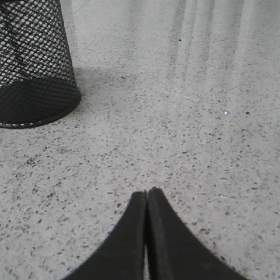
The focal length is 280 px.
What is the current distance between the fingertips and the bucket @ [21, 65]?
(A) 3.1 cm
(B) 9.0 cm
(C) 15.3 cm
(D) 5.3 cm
C
